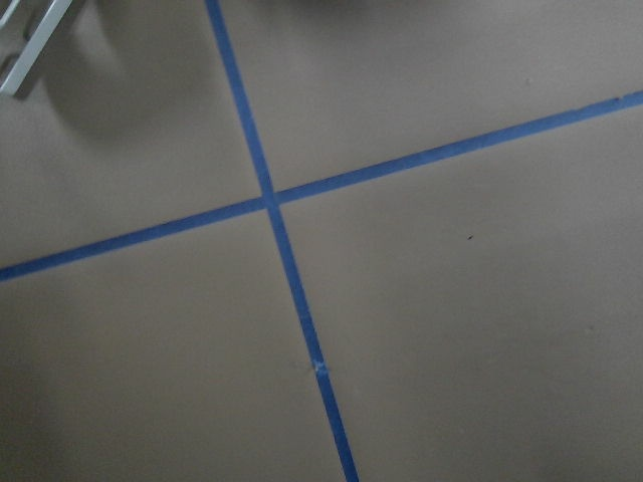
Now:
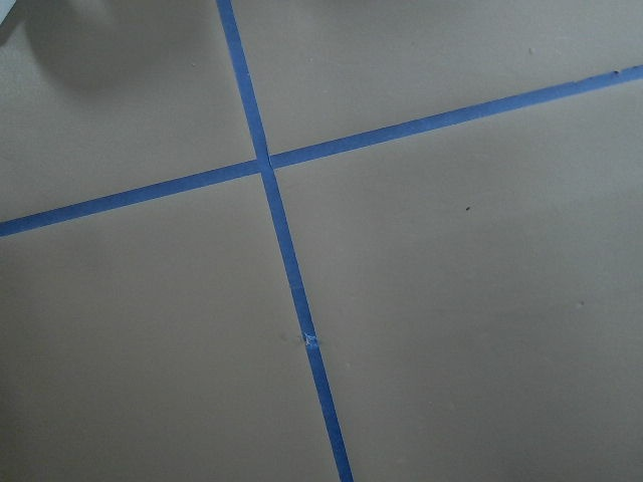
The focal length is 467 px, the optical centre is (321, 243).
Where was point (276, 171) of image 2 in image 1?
[281, 206]
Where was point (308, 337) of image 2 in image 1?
[317, 364]
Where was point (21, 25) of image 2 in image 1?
[41, 81]
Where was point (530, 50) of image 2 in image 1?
[528, 80]
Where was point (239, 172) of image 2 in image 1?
[246, 209]
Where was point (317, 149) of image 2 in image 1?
[320, 184]
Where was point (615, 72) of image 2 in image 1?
[616, 99]
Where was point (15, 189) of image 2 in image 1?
[41, 231]
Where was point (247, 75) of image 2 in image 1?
[251, 117]
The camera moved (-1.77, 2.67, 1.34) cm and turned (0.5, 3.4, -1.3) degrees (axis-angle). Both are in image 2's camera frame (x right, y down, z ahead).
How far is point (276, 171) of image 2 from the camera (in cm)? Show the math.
Same point in image 1: (281, 206)
Lens distortion: small
With the camera's turn undone = (281, 206) rotated by (-0.5, -3.4, 1.3) degrees = (254, 209)
Disparity in y = 209 - 171 = 38 px
Pixels from centre = 209 - 243 = -34 px
Depth = (focal length · move down - pixels from centre · move ahead) / disparity = (467 · 2.67 - (-34) · 1.34) / 38 = (1246.89 - (-45.56)) / 38 = 1292.45 / 38 = 34.0 cm
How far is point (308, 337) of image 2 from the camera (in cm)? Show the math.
Same point in image 1: (317, 364)
Lens distortion: small
With the camera's turn undone = (317, 364) rotated by (-0.5, -3.4, 1.3) degrees = (286, 368)
Disparity in y = 368 - 337 = 31 px
Pixels from centre = 368 - 243 = 125 px
Depth = (focal length · move down - pixels from centre · move ahead) / disparity = (467 · 2.67 - 125 · 1.34) / 31 = (1246.89 - 167.5) / 31 = 1079.39 / 31 = 34.8 cm
